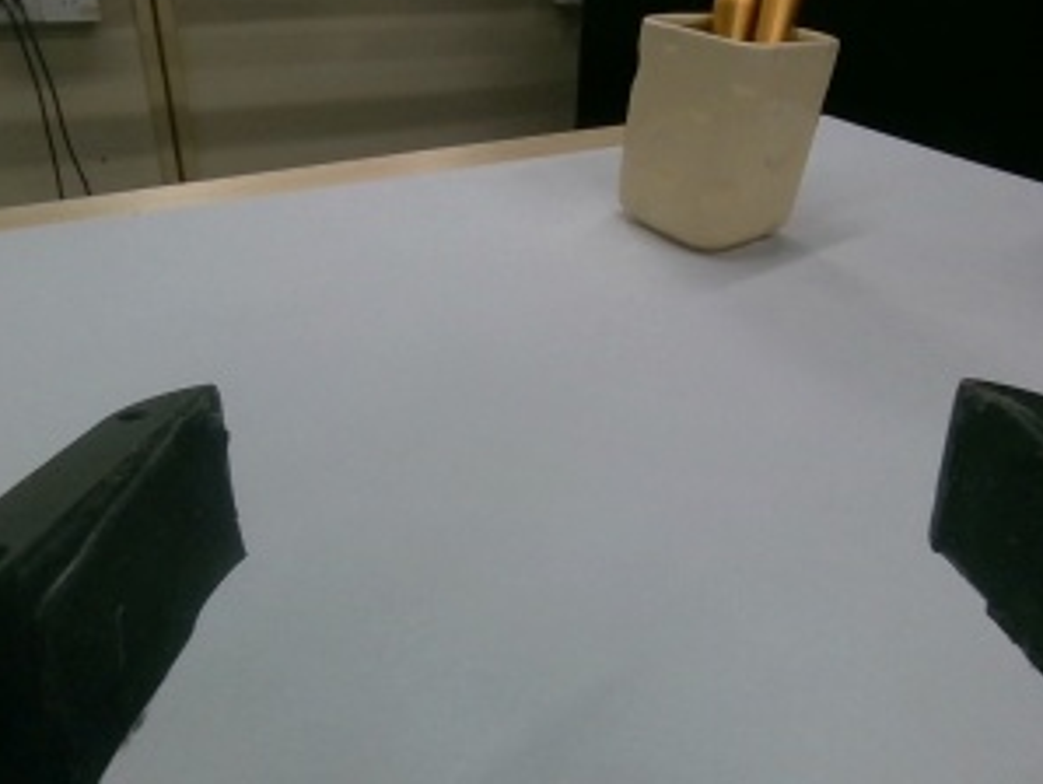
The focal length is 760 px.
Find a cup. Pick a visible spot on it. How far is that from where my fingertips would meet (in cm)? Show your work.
Where the fingertips would meet: at (577, 408), depth: about 11.2 cm
Cup: at (726, 127), depth: about 37.0 cm
Ahead = object depth - fingertip depth = 37.0 - 11.2 = 25.8 cm
Right of the fingertips: about 9.8 cm
Down from the fingertips: about -12.2 cm
Total distance = sqrt(ahead^2 + right^2 + down^2) = sqrt(25.8^2 + 9.8^2 + (-12.2)^2) = 30.2 cm
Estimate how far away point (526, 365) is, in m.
0.31
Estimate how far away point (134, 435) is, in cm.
7.7
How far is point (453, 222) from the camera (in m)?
0.42
